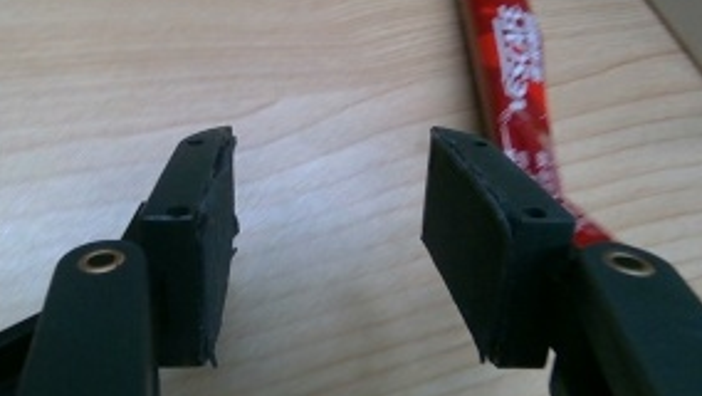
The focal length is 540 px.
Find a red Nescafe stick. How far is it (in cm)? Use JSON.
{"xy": [503, 30], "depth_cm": 15.1}
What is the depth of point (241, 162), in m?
0.14
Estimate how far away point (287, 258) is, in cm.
12.6
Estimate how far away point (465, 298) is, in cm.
8.5
